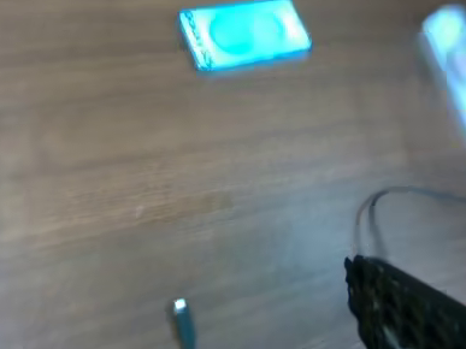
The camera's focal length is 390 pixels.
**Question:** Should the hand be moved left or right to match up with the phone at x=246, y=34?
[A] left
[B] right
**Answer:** B

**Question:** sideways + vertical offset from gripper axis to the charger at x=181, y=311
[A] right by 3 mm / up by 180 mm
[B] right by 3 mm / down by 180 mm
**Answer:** B

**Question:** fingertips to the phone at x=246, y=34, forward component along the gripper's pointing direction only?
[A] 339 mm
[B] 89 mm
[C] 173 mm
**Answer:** A

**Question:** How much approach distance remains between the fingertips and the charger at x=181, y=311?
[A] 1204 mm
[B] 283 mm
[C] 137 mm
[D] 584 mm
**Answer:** C

